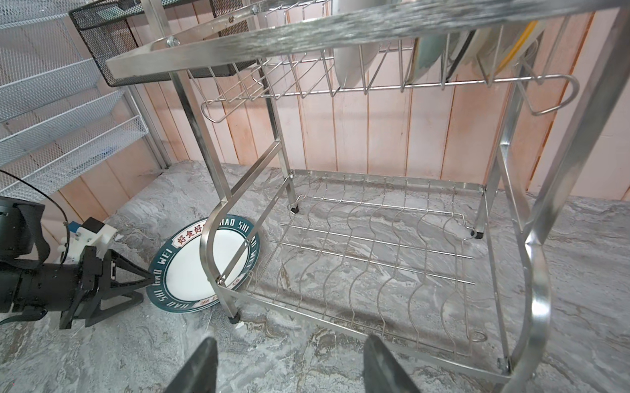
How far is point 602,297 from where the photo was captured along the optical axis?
1.158 ft

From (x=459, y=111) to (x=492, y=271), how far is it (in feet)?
0.832

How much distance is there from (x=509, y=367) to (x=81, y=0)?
916 mm

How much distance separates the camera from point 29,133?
0.478 m

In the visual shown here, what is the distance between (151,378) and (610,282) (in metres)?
0.598

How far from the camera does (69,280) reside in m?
0.316

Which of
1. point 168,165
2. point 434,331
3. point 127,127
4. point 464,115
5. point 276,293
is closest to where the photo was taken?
point 434,331

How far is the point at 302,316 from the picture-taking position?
0.348 meters

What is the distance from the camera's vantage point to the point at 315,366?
0.328m

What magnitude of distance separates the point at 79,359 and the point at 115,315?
0.070m

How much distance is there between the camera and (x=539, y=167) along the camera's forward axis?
48.5 centimetres

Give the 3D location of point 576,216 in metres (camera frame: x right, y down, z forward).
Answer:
(0.403, 0.030, 0.453)

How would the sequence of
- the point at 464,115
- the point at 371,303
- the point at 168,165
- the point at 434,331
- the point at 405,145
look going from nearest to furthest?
the point at 434,331 < the point at 371,303 < the point at 464,115 < the point at 405,145 < the point at 168,165

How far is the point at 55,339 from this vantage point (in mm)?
403

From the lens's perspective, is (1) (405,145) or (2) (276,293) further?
(1) (405,145)

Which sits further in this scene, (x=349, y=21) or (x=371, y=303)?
(x=371, y=303)

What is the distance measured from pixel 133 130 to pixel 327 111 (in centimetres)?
51.2

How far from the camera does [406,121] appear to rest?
20.72 inches

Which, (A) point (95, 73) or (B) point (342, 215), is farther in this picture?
(A) point (95, 73)

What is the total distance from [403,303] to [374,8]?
34.4 cm

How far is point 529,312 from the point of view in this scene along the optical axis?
21.5cm

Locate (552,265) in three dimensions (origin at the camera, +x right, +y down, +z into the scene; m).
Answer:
(0.319, 0.088, 0.393)

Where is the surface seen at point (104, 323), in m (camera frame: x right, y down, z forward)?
(-0.350, 0.196, 0.414)
